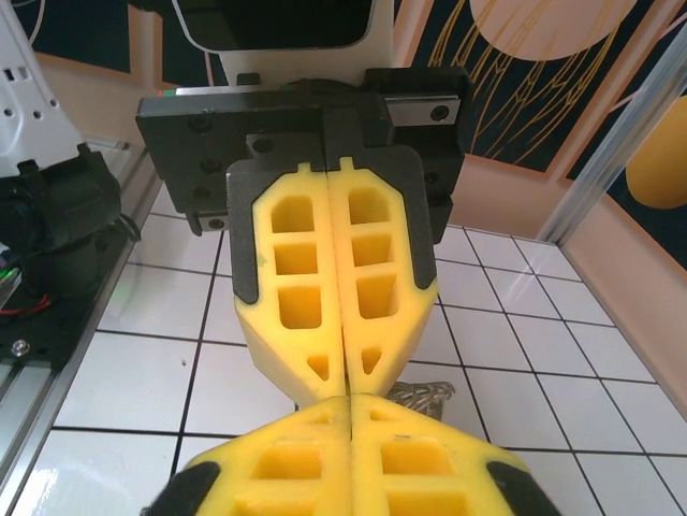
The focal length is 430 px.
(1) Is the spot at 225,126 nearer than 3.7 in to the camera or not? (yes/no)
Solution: no
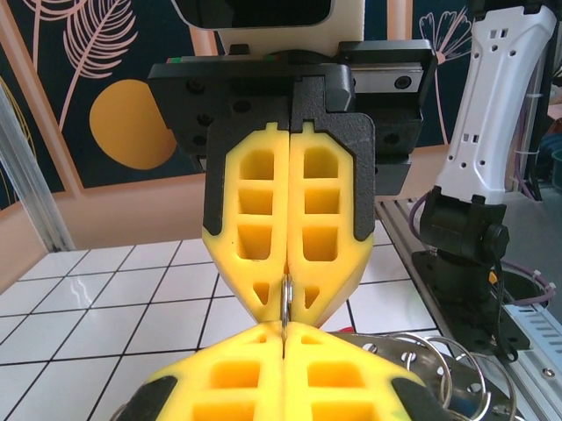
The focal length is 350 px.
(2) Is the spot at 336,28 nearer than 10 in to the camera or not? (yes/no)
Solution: yes
